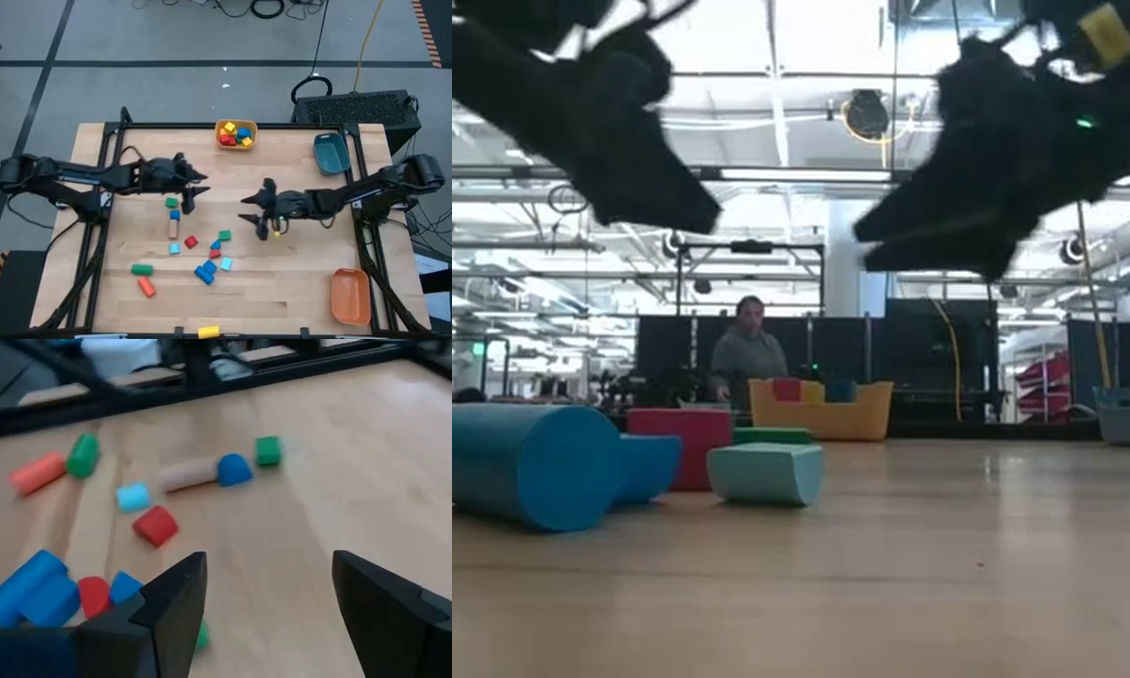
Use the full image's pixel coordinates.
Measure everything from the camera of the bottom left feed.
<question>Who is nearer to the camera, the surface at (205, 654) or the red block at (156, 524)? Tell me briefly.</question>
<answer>The surface at (205, 654), by the look of it.</answer>
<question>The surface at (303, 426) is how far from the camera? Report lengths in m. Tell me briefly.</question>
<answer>0.412m from the camera.</answer>
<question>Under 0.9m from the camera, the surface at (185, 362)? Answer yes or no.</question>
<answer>Yes</answer>
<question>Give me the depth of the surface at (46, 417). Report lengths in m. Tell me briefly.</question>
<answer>Roughly 0.506m from the viewpoint.</answer>
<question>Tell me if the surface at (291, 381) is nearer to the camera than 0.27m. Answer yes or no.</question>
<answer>No</answer>
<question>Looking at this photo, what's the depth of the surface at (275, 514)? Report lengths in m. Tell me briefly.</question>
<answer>It's roughly 0.300m from the lens.</answer>
